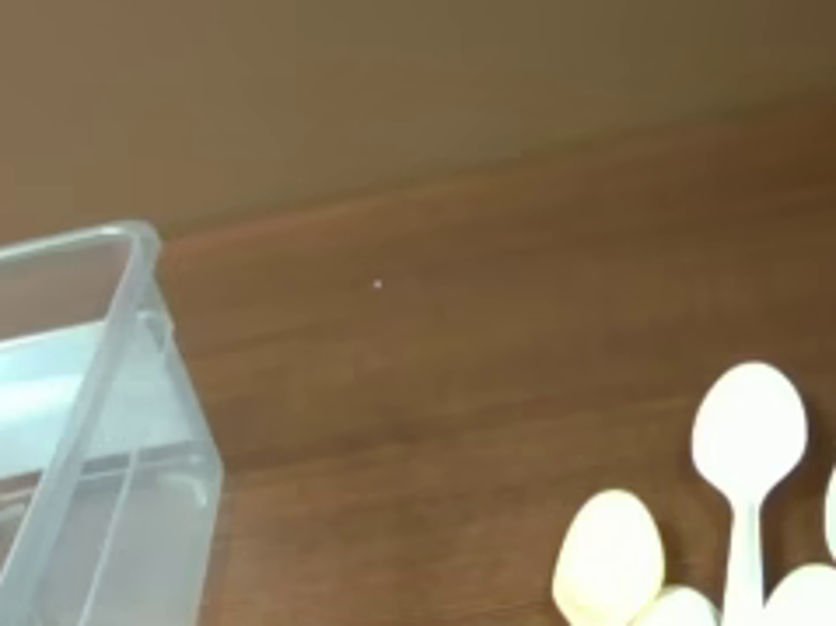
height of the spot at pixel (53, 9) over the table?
Approx. 0.123 metres.

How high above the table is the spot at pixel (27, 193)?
Approx. 0.036 metres.

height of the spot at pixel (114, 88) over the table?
Approx. 0.080 metres.

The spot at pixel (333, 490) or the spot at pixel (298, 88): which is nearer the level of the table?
The spot at pixel (333, 490).

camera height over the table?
Approx. 0.245 metres.

